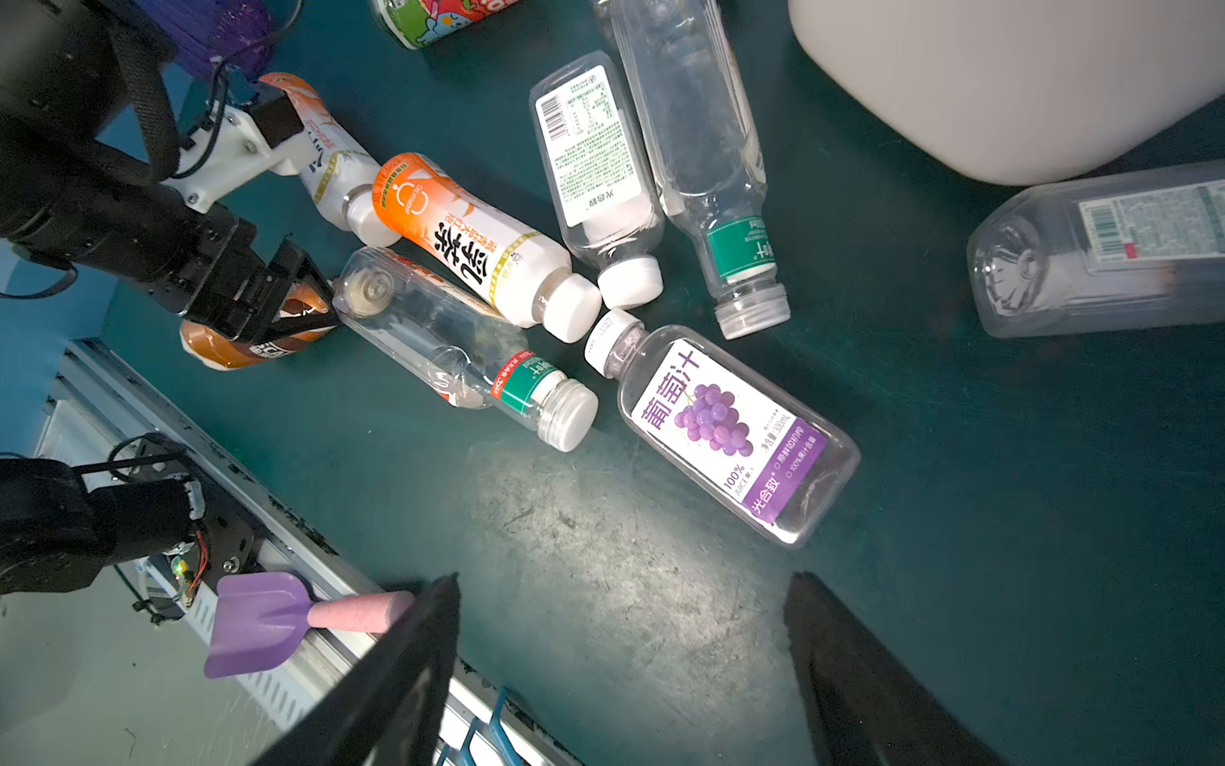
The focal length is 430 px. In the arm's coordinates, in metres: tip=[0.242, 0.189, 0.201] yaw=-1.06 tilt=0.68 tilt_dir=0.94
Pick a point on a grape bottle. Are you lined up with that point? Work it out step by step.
Grape bottle: at (730, 431)
Spot straight below the gripper: (698, 490)
Error right in the image ≈ 0.018 m
Error up in the image ≈ 0.030 m
Image right, in the arm's axes = (cos(yaw), sin(yaw)) = (cos(-1.06), sin(-1.06)) = (0.489, -0.872)
Image up, in the arm's axes = (-sin(yaw), cos(yaw)) = (0.872, 0.489)
Move = error right · image right + error up · image up = 0.018 · (0.489, -0.872) + 0.030 · (0.872, 0.489) = (0.035, -0.001) m
New position = tip + move = (0.242, 0.189) + (0.035, -0.001) = (0.277, 0.188) m
Distance to move = √(0.035² + (-0.001)²) = 0.035 m
Lined up (within 0.02 m)? 0.035 ≥ 0.02, so no
